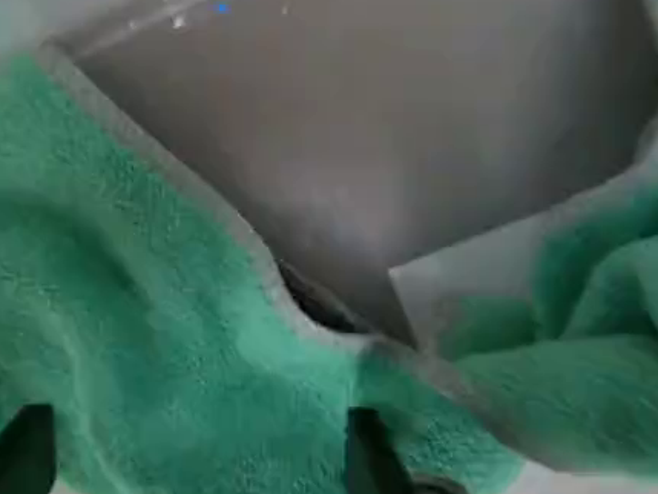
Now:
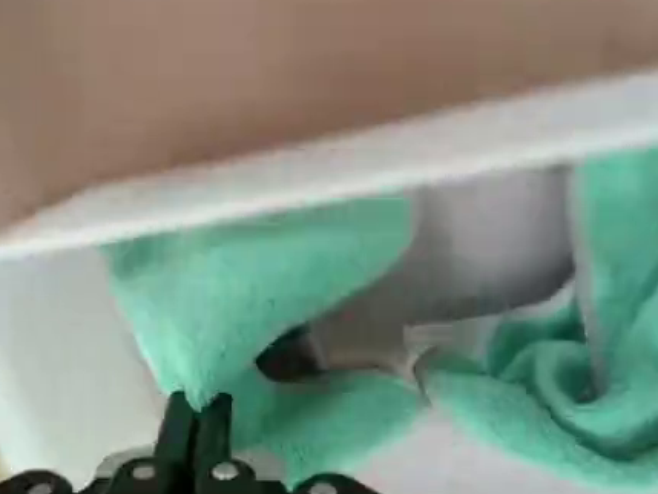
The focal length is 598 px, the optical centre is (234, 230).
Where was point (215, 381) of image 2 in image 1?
moved
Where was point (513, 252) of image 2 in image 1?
[555, 91]
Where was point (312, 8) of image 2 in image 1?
out of view
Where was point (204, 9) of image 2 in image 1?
out of view
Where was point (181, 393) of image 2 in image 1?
on the gripper
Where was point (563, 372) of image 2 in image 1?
out of view
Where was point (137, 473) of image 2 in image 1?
on the gripper
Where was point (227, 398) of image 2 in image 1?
on the gripper
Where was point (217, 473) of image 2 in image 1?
on the gripper
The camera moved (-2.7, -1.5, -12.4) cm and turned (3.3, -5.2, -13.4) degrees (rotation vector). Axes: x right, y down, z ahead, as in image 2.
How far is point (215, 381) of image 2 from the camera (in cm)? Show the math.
Match in image 1: it moved, so can't triangulate
Depth ≈ 14.8 cm
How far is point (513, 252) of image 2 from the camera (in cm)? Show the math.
Match in image 1: (555, 91)
Lens distortion: small
Without the rotation = (555, 91) rotated by (-3.3, 5.2, 13.4) degrees = (646, 208)
Disparity in x = 646 - 513 = 133 px
Pixels from centre = 646 - 234 = 412 px
Depth = (focal length × move right - pixels from centre × move ahead) / disparity = (598 × (-2.7) - 412 × (-12.4)) / 133 = (-1614.6 - (-5108.8)) / 133 = 3494.2 / 133 = 26.3 cm
